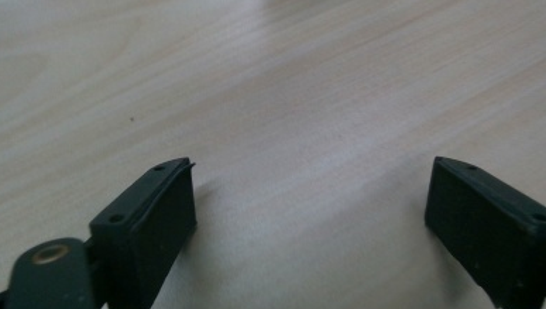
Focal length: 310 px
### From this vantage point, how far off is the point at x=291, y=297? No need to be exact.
92 millimeters.

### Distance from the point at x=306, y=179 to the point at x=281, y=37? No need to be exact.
68 millimeters.

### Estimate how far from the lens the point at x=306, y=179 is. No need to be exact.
108 millimeters.

